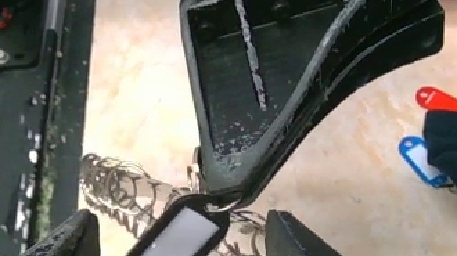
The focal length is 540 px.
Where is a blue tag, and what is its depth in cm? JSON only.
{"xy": [413, 150], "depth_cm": 44.7}
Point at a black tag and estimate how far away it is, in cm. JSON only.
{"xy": [189, 230], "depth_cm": 17.6}
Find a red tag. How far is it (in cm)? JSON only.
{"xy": [431, 98], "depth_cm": 46.8}
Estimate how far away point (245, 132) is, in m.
0.18
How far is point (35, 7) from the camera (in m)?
0.56
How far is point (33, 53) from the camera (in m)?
0.54
